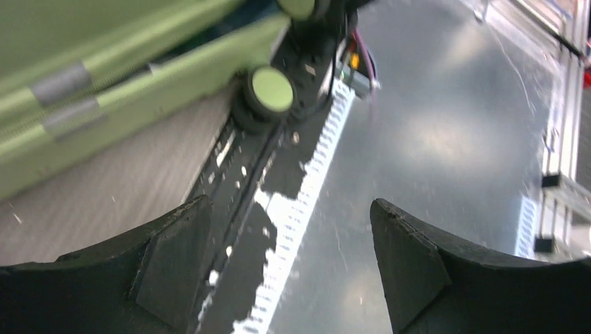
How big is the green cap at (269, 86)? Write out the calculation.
True span ≈ 4.7 cm
Edge pixels: (255, 71), (289, 106)
Span in the image = √((289 - 255)² + (106 - 71)²) = 49 px
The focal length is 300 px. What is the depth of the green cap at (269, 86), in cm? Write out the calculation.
Distance = focal length · true span / span in the image = 300 · 4.7 / 49 = 28.8 cm
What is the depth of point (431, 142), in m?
0.438
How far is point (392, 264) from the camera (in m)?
0.117
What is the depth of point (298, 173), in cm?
35.2
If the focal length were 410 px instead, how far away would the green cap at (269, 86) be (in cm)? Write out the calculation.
Distance = focal length · true span / span in the image = 410 · 4.7 / 49 = 39.3 cm
